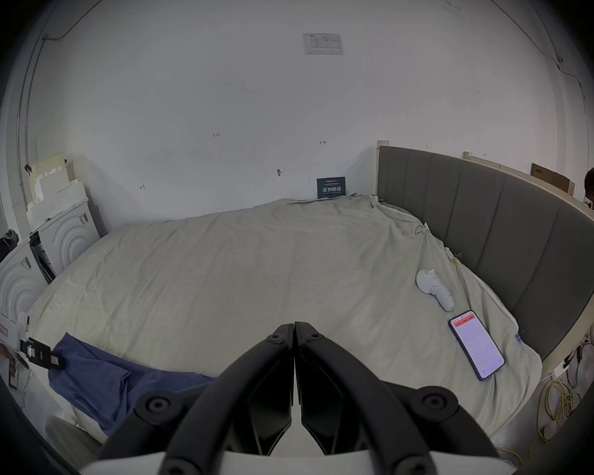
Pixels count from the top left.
Q: How much distance separates the camera from pixel <284, 341> (inches)? No need to be exact.
A: 3 inches
Q: Find the real distance, not the image one, between pixel <225, 340> and pixel <382, 290>. [inches] No need to be exact.
A: 15 inches
Q: Give the 3D distance separating pixel <284, 341> and pixel <246, 127>. [inches] No need to be exact.
A: 45 inches
Q: distance pixel <384, 242> and pixel <424, 121>
[inches] No need to be exact.
A: 41 inches
Q: Could you estimate how far pixel <225, 340> is from the camera (inches)? No need to be exact.
A: 14 inches
Q: Which is more close to camera, pixel <246, 127> or pixel <382, 290>?
A: Pixel <382, 290>
